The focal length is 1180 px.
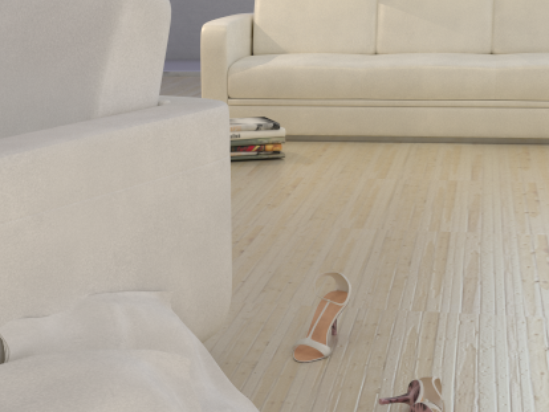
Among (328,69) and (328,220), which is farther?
(328,69)

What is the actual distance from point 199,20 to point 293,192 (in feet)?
19.0

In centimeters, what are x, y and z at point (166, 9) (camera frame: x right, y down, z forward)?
(-23, -41, 246)

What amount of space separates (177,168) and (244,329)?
66cm

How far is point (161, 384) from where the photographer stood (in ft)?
6.30

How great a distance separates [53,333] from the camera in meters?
1.98

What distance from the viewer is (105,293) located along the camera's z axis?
212 cm

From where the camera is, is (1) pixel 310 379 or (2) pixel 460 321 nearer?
(1) pixel 310 379

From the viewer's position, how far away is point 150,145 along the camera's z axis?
87.1 inches

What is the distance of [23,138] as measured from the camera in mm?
2006

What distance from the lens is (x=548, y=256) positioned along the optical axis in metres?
3.52

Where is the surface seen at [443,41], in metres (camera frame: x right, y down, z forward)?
(0.84, -0.82, 6.05)

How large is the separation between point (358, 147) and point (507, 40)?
41.7 inches

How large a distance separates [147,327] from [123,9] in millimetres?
652

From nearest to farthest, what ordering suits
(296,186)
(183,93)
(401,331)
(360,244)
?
1. (401,331)
2. (360,244)
3. (296,186)
4. (183,93)

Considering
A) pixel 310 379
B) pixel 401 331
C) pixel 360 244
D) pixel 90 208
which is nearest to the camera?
pixel 90 208

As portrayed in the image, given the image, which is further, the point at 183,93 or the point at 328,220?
the point at 183,93

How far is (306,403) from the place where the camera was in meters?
2.36

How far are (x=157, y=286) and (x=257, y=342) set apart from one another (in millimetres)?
526

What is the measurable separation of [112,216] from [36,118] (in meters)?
0.36

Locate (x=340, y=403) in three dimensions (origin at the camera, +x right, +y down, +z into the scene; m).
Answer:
(0.13, 0.40, 2.36)

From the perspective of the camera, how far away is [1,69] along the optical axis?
243cm

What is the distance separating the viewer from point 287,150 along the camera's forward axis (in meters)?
5.48
